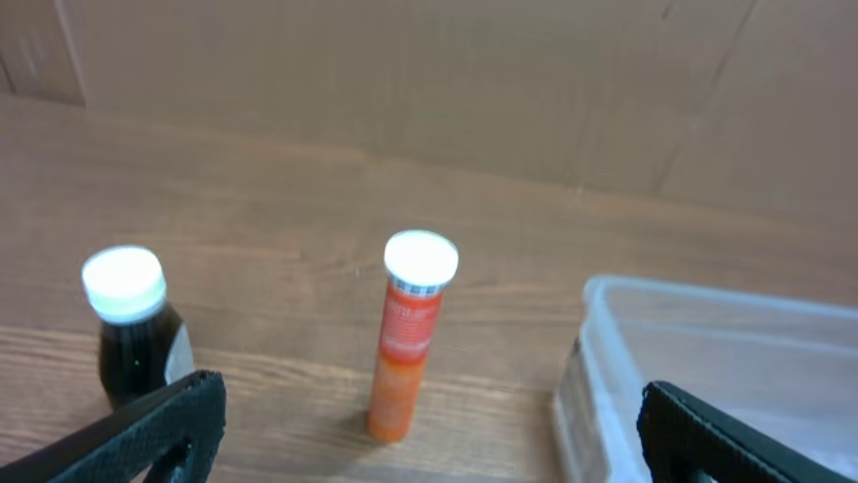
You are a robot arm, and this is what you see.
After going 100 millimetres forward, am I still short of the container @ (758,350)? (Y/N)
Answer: Y
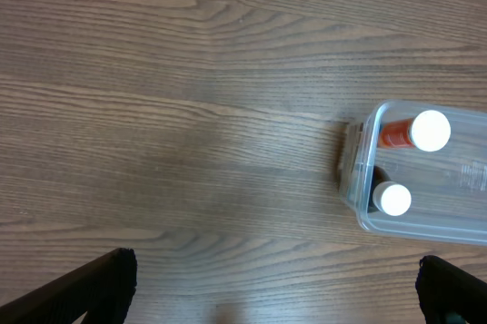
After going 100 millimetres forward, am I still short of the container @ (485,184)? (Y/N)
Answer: Y
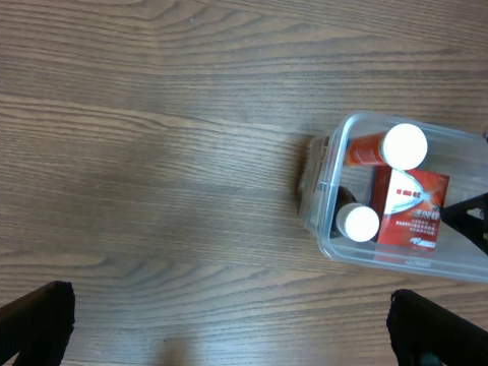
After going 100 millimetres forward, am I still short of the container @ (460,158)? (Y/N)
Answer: Y
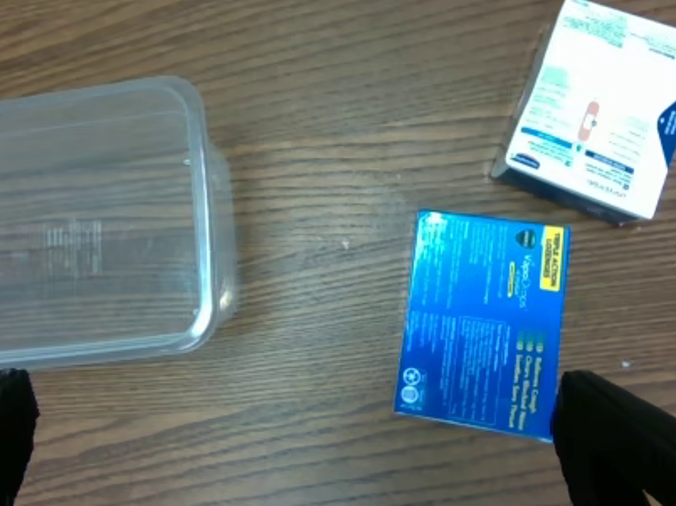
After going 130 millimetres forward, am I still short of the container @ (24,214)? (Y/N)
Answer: Y
